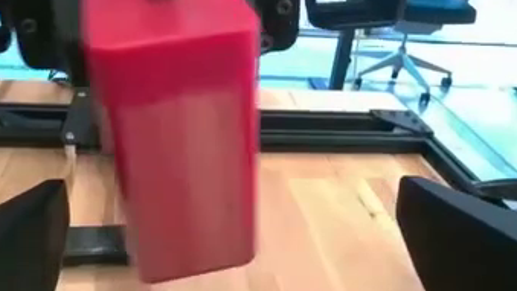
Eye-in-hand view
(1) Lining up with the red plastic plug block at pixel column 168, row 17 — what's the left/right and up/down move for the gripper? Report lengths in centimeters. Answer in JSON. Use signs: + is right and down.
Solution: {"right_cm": -1.5, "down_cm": -4.2}
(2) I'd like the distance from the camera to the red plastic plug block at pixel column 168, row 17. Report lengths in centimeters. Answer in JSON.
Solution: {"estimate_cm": 8.1}
